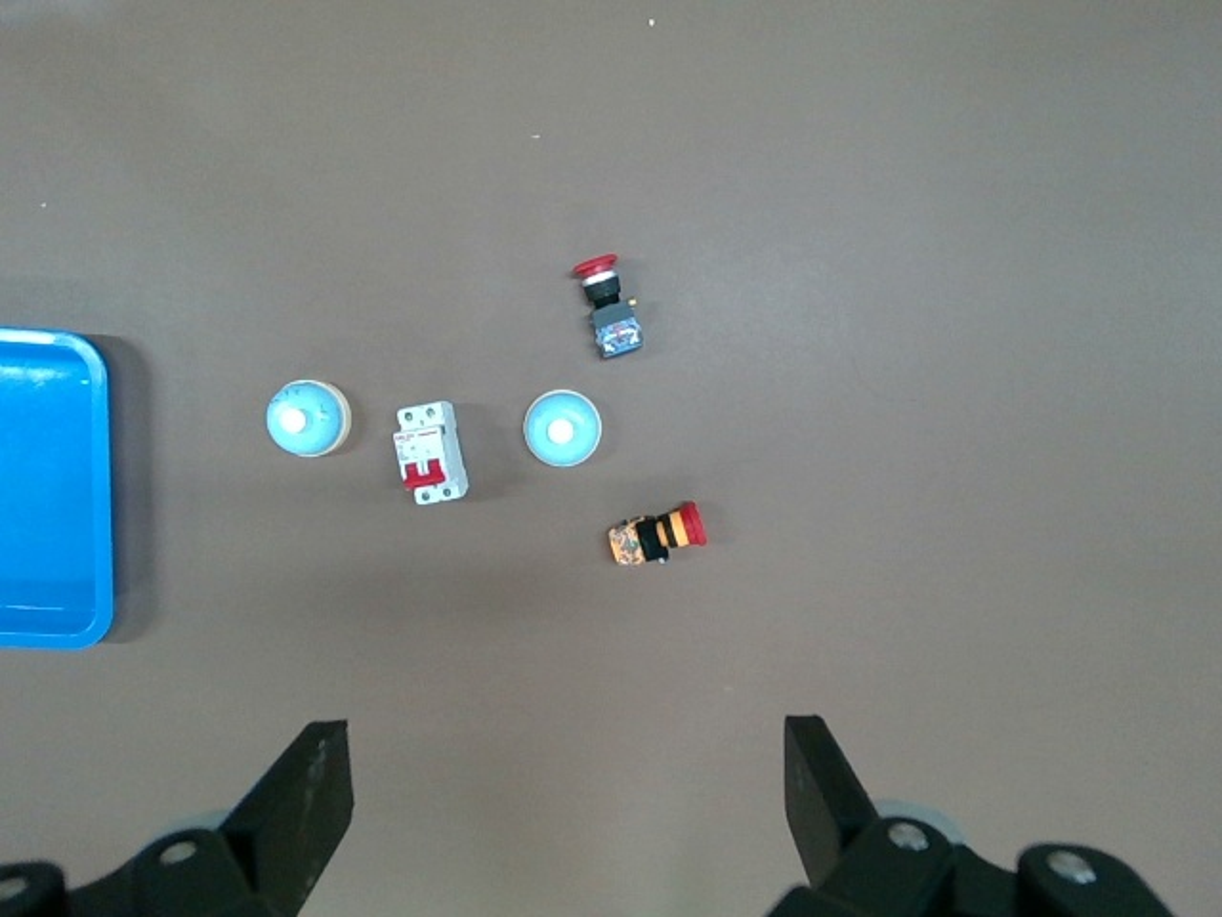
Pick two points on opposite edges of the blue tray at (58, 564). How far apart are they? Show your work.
True size ≈ 26.2 cm
Opposite edges: (57, 331), (57, 648)
Apparent size = 648 - 331 = 317 px
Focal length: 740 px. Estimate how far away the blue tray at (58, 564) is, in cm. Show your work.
Depth = focal length · true size / apparent size = 740 · 26.2 / 317 = 61.2 cm
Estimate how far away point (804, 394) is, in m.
0.622
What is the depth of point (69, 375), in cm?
61.1
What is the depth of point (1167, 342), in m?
0.617
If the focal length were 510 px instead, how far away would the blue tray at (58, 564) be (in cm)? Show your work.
Depth = focal length · true size / apparent size = 510 · 26.2 / 317 = 42.2 cm
